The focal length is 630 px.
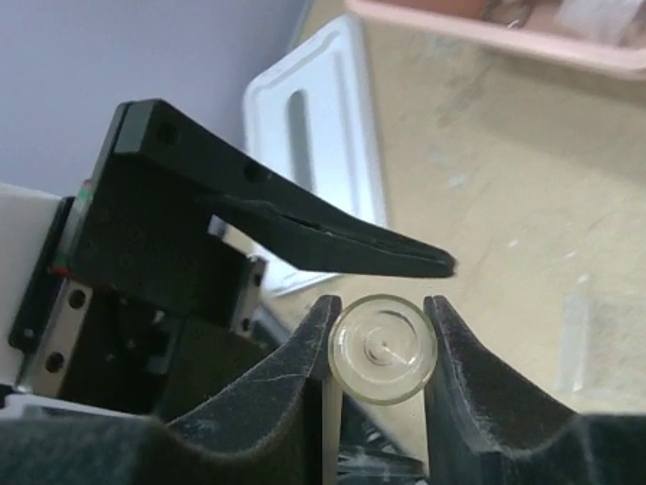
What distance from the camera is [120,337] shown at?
0.697 feet

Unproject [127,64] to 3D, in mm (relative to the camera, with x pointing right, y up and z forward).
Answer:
(-227, 209, 759)

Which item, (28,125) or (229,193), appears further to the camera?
(28,125)

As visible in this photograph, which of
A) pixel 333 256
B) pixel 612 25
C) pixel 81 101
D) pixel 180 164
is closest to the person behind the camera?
pixel 180 164

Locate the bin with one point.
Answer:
[574, 7]

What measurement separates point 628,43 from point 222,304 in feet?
1.244

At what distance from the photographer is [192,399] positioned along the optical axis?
22.7cm

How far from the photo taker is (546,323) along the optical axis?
1.614ft

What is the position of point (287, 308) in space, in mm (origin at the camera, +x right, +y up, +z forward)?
(-40, -78, 745)

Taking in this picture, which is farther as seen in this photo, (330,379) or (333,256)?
(333,256)

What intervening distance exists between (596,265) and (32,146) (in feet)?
2.037

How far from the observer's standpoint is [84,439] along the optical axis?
0.115 feet

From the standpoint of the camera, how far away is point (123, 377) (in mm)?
213

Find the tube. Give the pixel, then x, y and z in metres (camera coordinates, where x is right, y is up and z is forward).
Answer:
(383, 348), at (0.011, -0.019, 0.113)

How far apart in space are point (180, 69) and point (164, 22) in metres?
0.060

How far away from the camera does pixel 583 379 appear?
0.462 metres

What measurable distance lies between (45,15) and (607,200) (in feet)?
1.960

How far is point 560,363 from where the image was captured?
0.479 metres

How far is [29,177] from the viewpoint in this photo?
2.490ft
